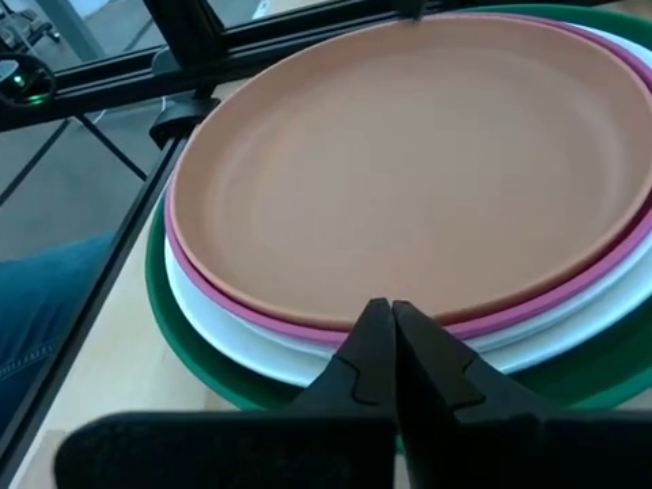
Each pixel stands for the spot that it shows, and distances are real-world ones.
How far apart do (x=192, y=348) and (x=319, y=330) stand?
54 millimetres

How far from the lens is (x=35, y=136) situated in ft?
8.546

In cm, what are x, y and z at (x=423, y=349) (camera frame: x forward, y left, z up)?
(7.6, -1.7, -1.9)

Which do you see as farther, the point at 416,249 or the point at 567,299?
the point at 416,249

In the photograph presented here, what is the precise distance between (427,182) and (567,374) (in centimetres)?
9.0

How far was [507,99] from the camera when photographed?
0.190 m

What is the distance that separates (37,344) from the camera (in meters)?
0.487

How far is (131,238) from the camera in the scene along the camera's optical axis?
0.982 feet

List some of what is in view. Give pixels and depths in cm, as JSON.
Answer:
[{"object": "pink plate", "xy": [268, 319], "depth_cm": 13.6}, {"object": "white plate", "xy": [253, 356], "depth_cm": 14.0}]

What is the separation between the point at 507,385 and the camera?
0.063 m

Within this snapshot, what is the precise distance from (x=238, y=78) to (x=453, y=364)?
38.4 centimetres

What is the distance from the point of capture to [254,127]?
0.229 metres

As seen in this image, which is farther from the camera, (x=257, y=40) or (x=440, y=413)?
(x=257, y=40)

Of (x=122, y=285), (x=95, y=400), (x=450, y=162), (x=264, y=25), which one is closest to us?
(x=450, y=162)

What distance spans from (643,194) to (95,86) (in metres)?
0.477

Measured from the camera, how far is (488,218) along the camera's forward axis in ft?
0.507

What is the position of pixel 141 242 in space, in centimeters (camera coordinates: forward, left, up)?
(29.2, 11.9, 0.1)

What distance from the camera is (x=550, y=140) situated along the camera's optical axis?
0.551 feet
